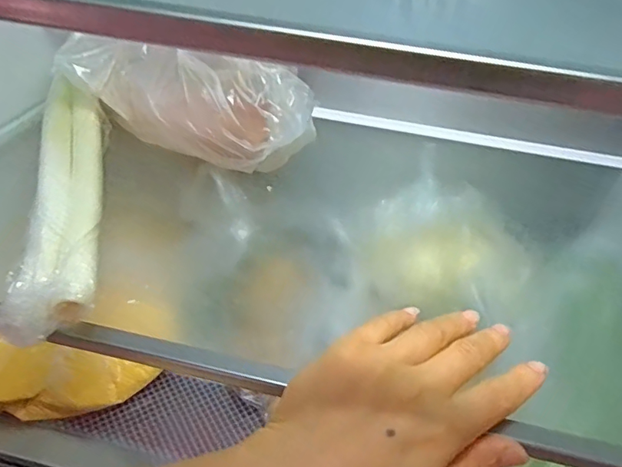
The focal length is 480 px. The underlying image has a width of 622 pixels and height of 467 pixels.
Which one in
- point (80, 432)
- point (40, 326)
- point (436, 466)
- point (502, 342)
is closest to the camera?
point (436, 466)

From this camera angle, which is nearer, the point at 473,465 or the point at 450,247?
the point at 473,465

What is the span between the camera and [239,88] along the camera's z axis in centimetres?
37.1

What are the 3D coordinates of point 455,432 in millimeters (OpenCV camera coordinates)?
(65, 90, 210)

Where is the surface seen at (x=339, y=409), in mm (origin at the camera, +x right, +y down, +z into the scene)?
(13, 80, 212)

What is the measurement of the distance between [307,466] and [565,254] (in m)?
0.32

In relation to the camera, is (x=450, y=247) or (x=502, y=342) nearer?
(x=502, y=342)

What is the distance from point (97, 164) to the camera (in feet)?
1.22

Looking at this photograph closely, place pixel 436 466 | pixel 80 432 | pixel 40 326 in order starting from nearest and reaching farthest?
pixel 436 466 → pixel 40 326 → pixel 80 432

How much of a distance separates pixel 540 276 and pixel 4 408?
0.47m

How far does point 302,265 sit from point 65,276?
0.24 metres

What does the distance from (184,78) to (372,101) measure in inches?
11.30

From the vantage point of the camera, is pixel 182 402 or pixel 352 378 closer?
pixel 352 378

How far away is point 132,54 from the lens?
15.84 inches

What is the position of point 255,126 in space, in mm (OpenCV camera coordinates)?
(-43, -79, 371)

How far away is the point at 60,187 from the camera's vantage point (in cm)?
32.5

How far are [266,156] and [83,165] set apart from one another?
136 mm

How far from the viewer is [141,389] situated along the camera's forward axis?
0.43 metres

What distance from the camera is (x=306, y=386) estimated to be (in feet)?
0.74

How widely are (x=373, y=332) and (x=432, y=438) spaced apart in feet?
0.19

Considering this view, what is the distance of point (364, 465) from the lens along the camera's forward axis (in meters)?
0.20

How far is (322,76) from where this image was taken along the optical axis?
56.3cm

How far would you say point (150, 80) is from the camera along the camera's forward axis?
0.39 meters
